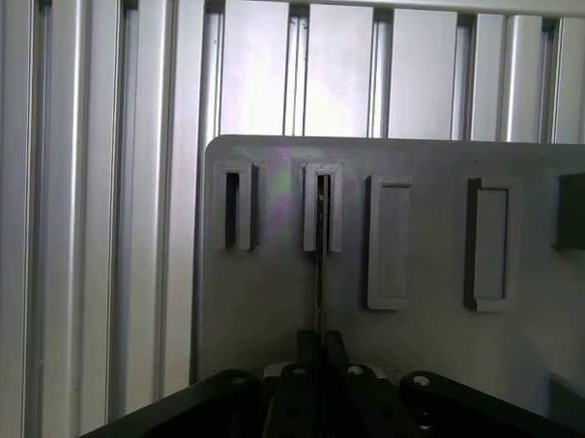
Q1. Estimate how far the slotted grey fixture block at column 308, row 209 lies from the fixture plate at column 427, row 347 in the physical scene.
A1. 8.6 cm

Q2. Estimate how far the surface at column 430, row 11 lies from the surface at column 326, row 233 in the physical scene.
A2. 12.0 cm

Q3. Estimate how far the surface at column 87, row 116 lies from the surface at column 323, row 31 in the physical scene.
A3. 11.8 cm

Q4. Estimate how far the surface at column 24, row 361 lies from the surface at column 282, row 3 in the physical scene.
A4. 20.9 cm

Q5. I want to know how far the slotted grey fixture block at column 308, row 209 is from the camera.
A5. 15.3 cm

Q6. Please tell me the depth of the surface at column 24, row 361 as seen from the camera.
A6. 17.7 cm

